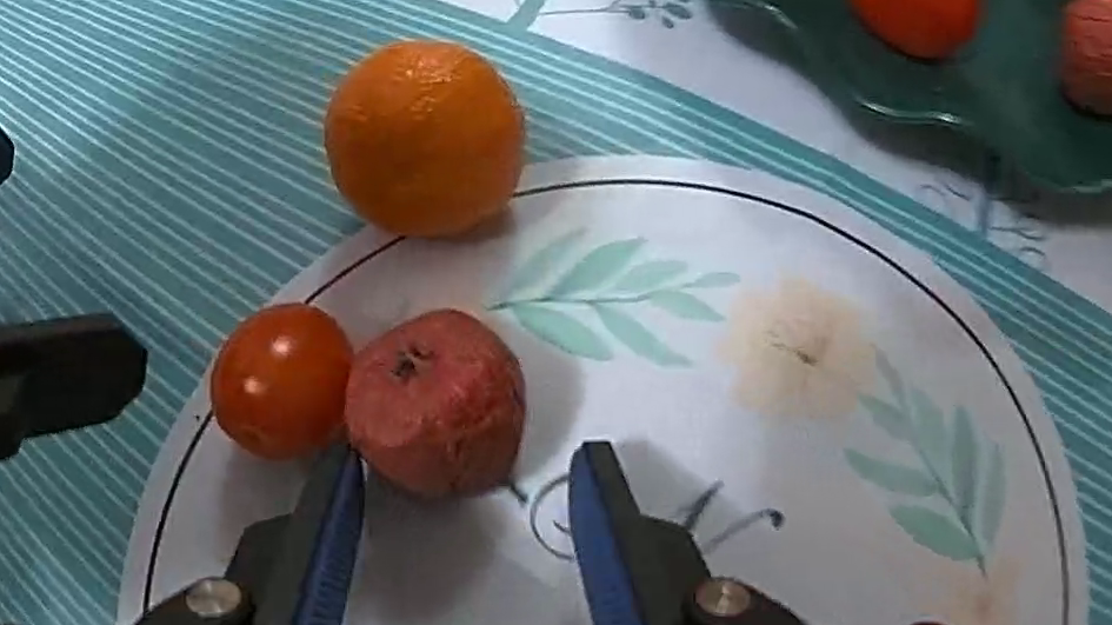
* **depth at the white plate seen at (798,390):** 12.8 cm
* **the green plate seen at (993,92) observed depth:** 14.3 cm
* **the wrinkled red fruit seen at (438,390) to the white plate seen at (798,390) straight line:** 7.1 cm
* **gripper opening for the wrinkled red fruit seen at (438,390):** 2.9 cm
